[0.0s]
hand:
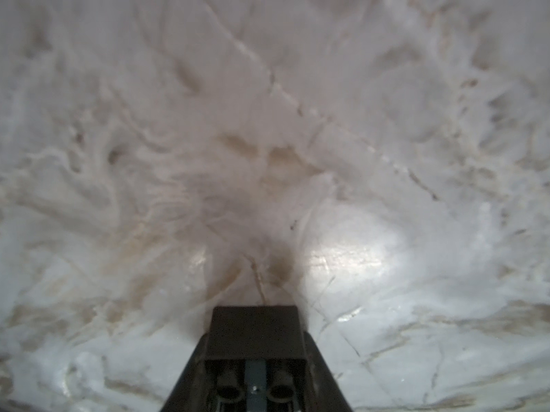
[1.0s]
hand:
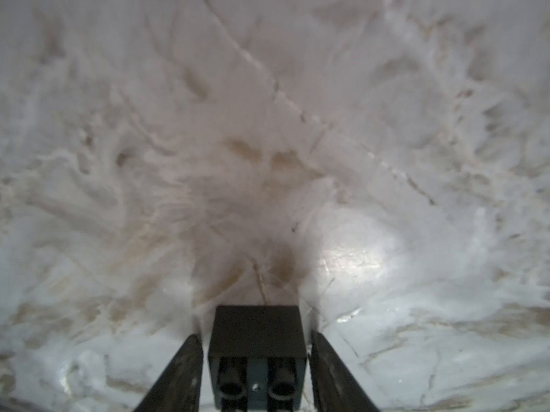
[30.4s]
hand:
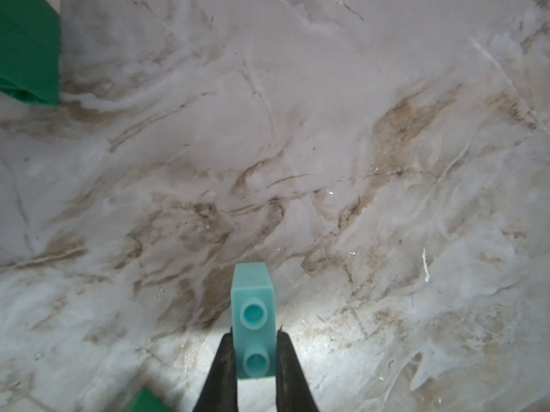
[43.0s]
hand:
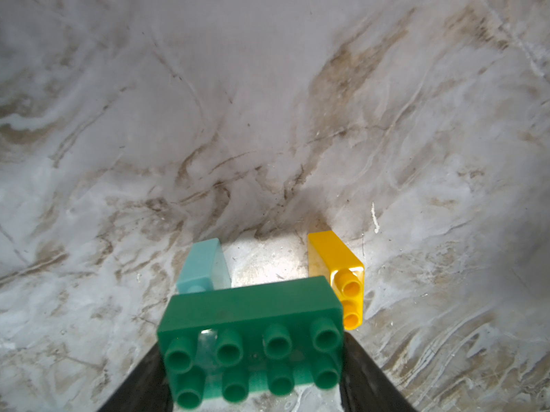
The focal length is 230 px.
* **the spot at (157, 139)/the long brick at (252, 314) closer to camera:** the long brick at (252, 314)
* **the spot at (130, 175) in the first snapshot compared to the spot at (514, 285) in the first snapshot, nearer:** the spot at (130, 175) in the first snapshot
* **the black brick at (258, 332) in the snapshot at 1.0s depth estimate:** 0.078 metres
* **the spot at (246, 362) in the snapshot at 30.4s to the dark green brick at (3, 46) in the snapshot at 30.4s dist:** 0.137 metres
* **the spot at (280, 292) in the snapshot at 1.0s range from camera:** 0.086 metres
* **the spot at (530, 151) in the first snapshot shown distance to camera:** 0.068 metres
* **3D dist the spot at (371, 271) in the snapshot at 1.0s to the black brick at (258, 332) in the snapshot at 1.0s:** 0.044 metres
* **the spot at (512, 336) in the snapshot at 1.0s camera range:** 0.102 metres
